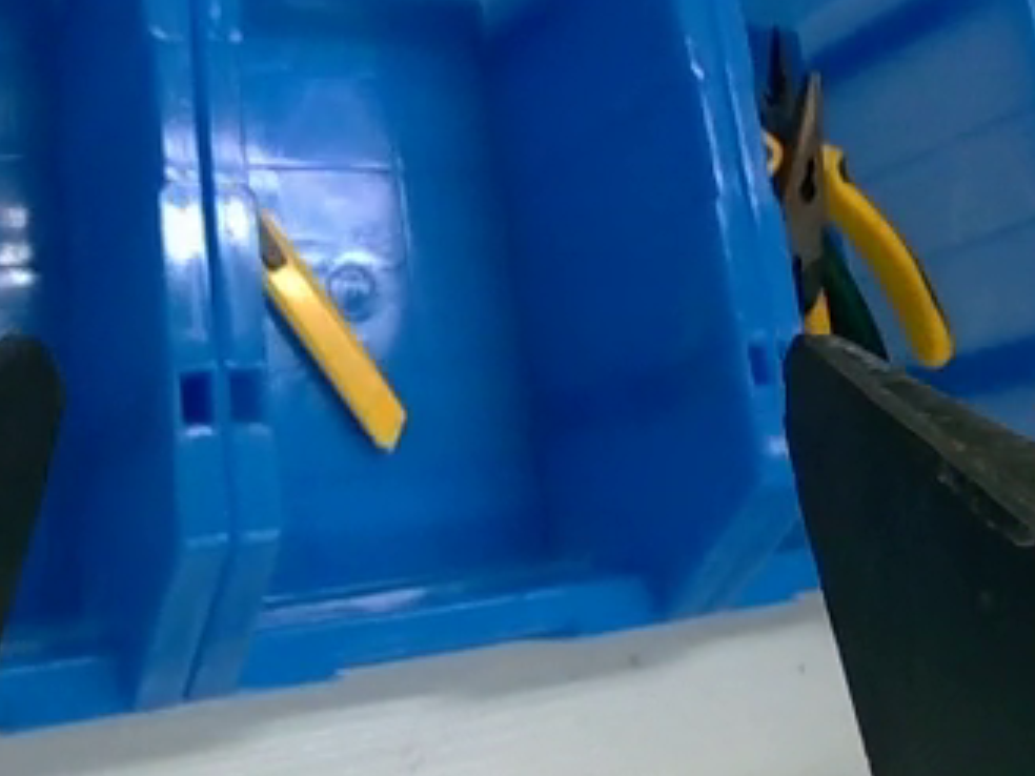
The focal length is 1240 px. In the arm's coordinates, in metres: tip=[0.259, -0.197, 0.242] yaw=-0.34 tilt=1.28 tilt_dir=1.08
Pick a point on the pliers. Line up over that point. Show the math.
Pliers: pixel (818, 194)
Where the gripper would land: (172, 497)
Offset right in the picture ≈ 0.242 m
Offset up in the picture ≈ 0.129 m
Picture right, in the arm's axes = (cos(yaw), sin(yaw)) = (cos(-0.34), sin(-0.34)) = (0.943, -0.333)
Picture up, in the arm's axes = (-sin(yaw), cos(yaw)) = (0.333, 0.943)
Move = offset right · picture right + offset up · picture up = 0.242 · (0.943, -0.333) + 0.129 · (0.333, 0.943) = (0.271, 0.041) m
New position = tip + move = (0.259, -0.197) + (0.271, 0.041) = (0.530, -0.156) m
Distance to move = √(0.271² + 0.041²) = 0.274 m
Lined up before moving (within 0.02 m)? 0.274 ≥ 0.02, so no
